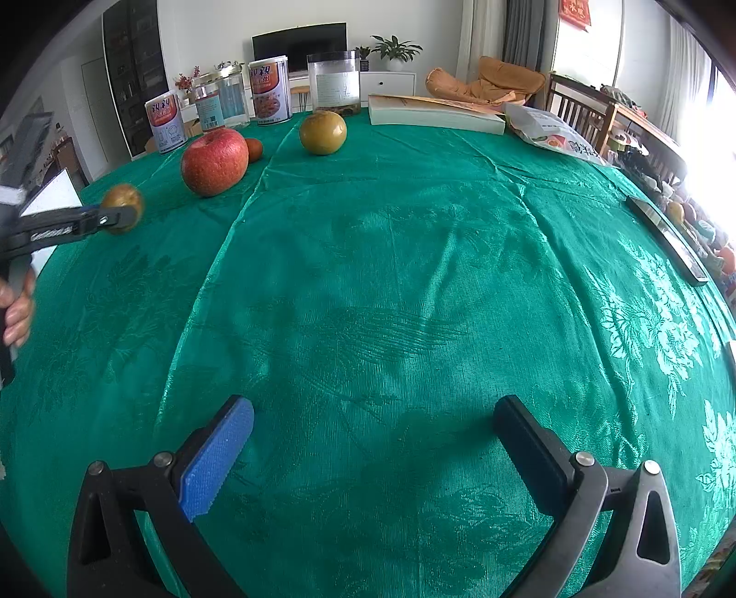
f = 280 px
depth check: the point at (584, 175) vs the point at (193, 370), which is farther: The point at (584, 175).
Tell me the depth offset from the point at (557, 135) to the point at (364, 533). Around -20.3 cm.
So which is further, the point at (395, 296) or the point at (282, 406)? The point at (395, 296).
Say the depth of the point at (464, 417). Around 10.9 cm.
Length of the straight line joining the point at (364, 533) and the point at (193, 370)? Around 10.8 cm.
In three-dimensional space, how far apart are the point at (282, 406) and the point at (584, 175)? Around 44.8 cm.
